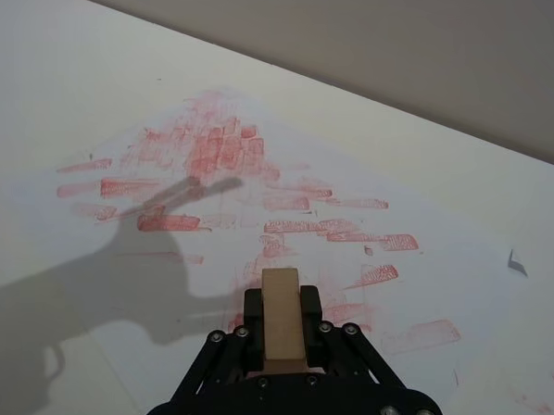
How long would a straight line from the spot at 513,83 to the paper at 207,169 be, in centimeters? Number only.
23.7
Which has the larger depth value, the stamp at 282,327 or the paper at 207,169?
paper
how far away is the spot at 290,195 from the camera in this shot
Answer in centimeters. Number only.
24.6
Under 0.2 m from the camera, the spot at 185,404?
Yes
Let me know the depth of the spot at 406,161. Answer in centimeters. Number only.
26.2
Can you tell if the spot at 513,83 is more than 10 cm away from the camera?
Yes
